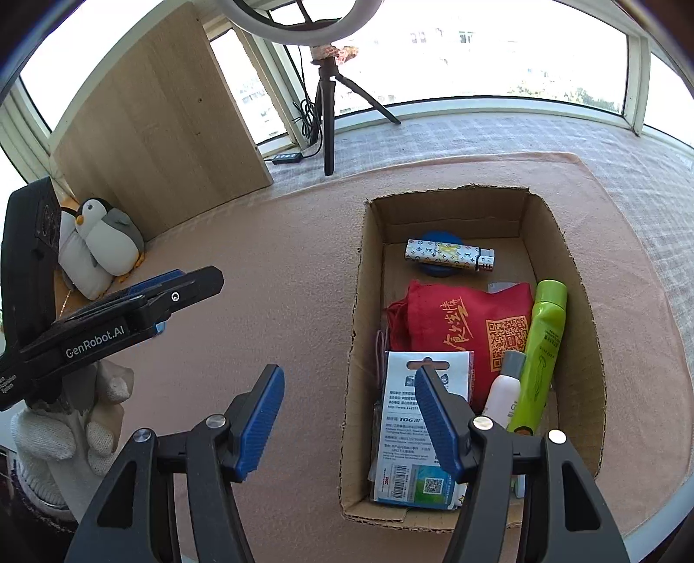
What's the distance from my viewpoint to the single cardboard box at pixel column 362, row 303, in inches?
Around 7.9 inches

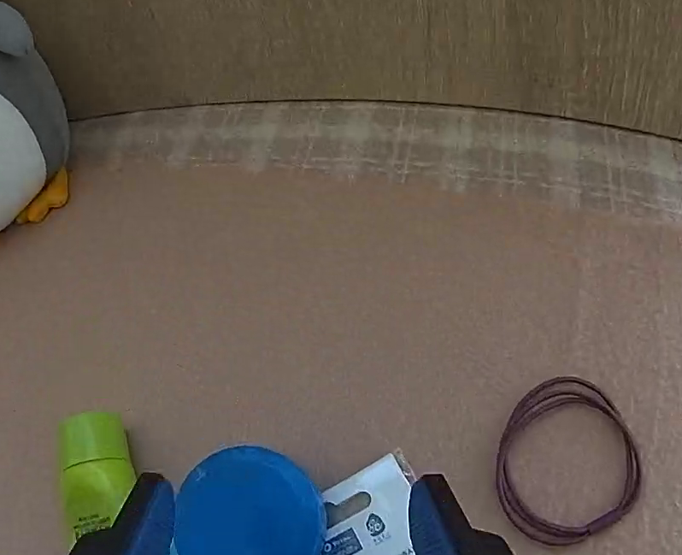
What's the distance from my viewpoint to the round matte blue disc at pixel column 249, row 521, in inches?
Around 5.9 inches

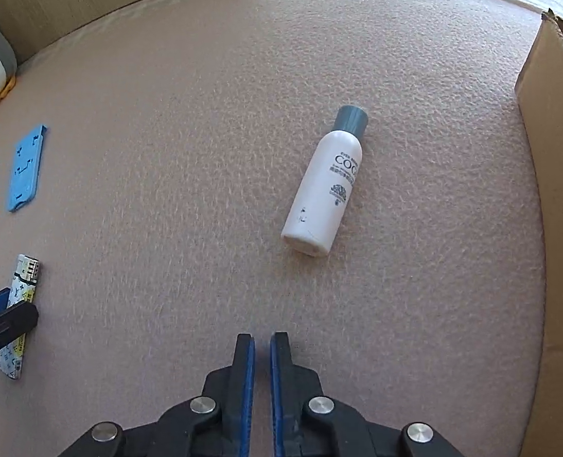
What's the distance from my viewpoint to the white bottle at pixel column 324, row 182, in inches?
Around 4.9 inches

